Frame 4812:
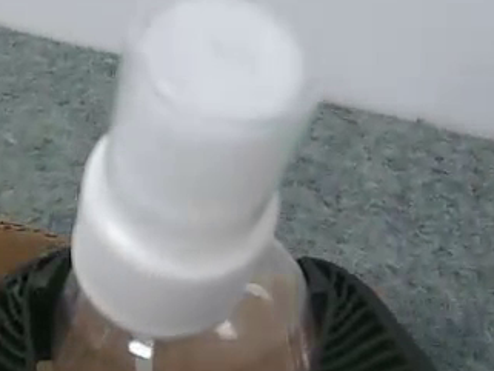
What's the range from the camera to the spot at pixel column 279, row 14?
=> 11.7 in
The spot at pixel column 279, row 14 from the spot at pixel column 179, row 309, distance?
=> 8.7 in
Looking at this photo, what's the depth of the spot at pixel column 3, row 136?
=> 11.9 in
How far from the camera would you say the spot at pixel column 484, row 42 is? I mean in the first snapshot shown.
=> 11.0 in
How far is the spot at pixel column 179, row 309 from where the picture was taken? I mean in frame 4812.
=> 3.8 in
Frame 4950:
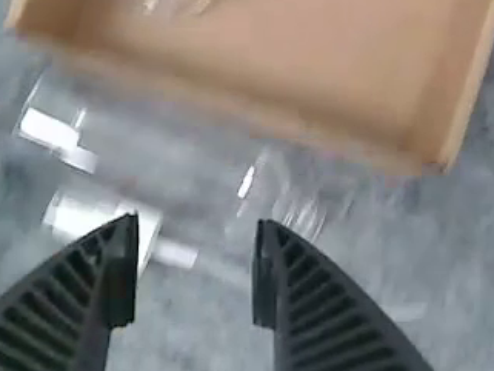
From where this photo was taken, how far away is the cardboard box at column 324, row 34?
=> 11.2 in
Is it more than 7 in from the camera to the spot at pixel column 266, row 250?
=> no
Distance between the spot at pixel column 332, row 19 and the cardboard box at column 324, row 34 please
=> 0.3 in
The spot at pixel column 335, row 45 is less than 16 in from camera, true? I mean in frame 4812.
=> yes
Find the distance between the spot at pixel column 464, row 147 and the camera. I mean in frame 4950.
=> 11.3 in
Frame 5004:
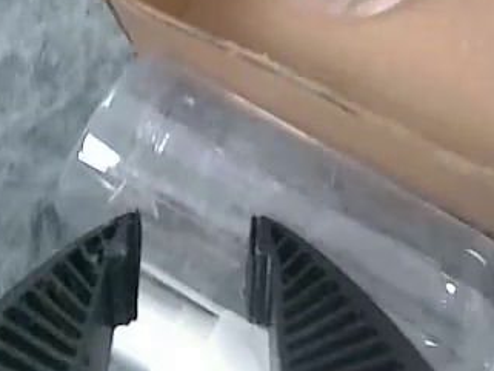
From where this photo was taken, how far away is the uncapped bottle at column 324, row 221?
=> 6.8 in
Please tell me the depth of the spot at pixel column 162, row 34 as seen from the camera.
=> 5.9 in
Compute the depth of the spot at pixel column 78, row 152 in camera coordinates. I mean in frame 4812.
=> 11.7 in
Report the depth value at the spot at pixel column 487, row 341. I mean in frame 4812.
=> 9.6 in
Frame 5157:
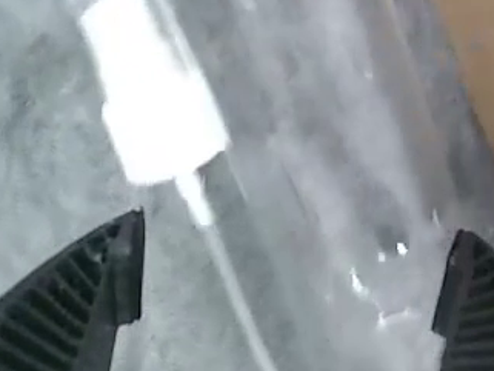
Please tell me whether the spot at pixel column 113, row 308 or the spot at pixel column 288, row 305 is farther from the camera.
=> the spot at pixel column 288, row 305
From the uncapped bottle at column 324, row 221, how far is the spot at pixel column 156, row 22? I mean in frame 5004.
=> 2.5 in
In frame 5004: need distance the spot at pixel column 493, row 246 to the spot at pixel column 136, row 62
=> 4.0 in
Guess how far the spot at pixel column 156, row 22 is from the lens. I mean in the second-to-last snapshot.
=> 5.6 in
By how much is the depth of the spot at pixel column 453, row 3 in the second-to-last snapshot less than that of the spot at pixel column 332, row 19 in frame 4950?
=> 3.8 in
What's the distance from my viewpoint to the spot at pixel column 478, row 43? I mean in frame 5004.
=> 7.4 in
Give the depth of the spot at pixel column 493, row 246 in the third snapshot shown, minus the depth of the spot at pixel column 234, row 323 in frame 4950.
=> -4.0 in
